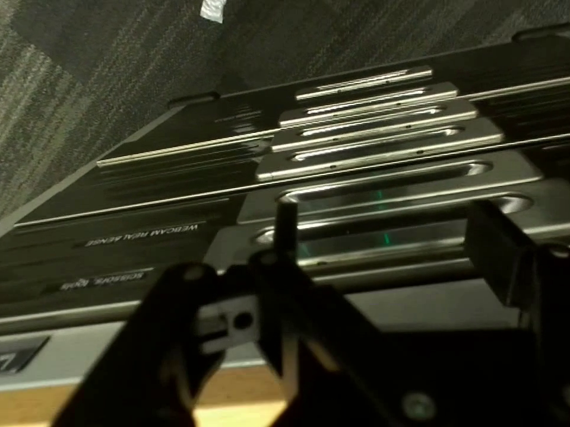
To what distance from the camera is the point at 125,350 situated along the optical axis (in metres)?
0.088

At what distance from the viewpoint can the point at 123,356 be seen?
0.286 feet

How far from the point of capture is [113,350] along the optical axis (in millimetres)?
89

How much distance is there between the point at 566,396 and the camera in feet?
0.210

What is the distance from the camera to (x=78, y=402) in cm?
7.7

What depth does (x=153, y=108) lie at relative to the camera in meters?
1.052

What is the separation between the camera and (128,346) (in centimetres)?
9.0

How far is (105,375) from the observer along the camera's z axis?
3.25 inches
